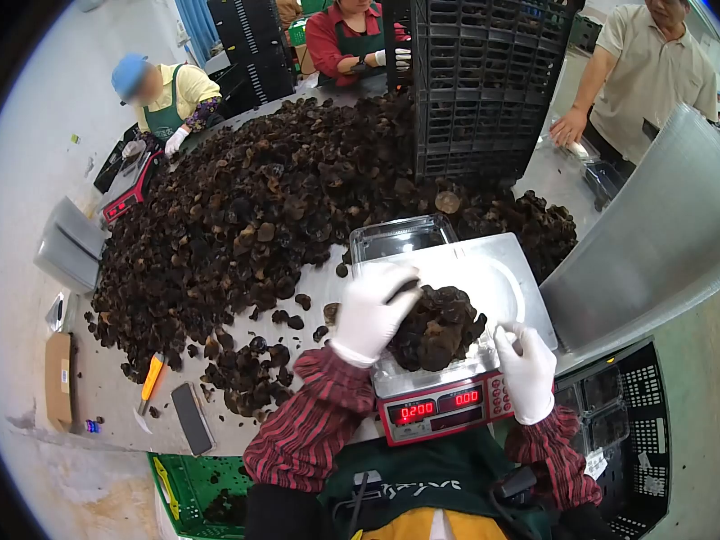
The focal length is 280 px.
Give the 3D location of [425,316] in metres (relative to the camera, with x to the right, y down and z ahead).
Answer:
(0.088, 0.063, 0.363)

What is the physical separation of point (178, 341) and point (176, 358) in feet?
0.150

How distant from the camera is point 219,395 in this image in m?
0.496

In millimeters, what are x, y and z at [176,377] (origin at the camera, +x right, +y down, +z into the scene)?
(-451, 247, 521)

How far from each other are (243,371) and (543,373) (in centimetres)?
51.8

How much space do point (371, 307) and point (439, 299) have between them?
0.120 metres

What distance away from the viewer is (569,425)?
22.4 cm

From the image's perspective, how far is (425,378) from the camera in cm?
36.1

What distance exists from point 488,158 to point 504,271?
0.926 feet

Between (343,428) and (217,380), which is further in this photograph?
(217,380)

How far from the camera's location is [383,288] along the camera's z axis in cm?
28.9

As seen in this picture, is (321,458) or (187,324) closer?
(321,458)

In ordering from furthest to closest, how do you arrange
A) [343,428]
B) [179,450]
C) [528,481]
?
[179,450] > [343,428] > [528,481]

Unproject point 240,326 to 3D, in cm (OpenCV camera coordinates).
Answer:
(-27.1, 12.3, 57.0)

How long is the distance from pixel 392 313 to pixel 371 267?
62 mm

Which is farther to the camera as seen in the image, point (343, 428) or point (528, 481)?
point (343, 428)

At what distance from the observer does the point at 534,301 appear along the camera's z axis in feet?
1.252

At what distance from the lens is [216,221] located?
1.889 feet

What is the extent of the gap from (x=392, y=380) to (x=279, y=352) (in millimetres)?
253

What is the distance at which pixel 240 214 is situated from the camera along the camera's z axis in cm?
59.7

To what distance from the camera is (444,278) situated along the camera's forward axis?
410mm

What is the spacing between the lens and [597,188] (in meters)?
0.564

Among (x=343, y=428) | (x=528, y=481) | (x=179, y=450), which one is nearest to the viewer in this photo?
(x=528, y=481)
